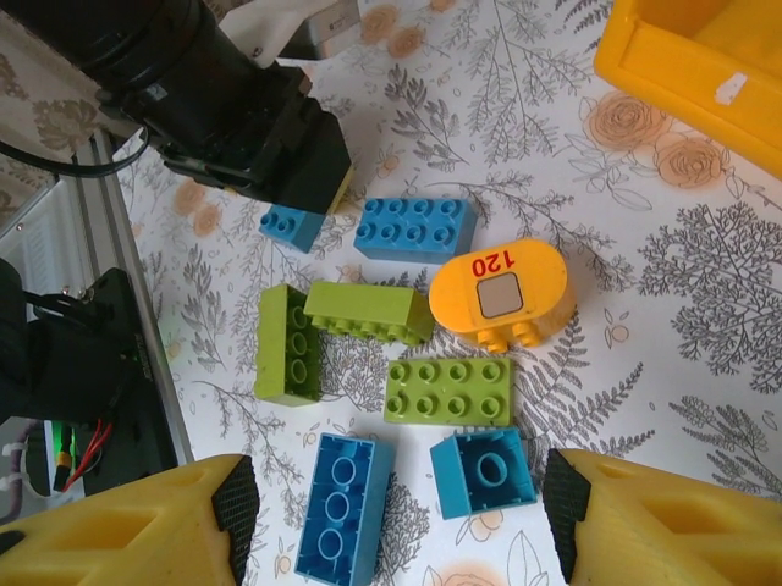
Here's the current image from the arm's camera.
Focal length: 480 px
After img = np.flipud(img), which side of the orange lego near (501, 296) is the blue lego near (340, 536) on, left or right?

left

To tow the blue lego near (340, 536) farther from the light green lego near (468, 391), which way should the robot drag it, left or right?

left

